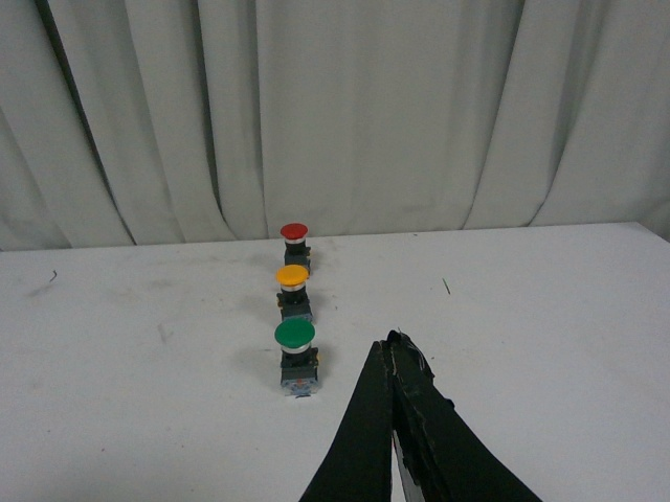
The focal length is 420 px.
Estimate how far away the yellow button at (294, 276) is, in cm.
47.2
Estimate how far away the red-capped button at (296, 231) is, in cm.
58.2
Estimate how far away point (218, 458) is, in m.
0.364
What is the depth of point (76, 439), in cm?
38.6
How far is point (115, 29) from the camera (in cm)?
50.8
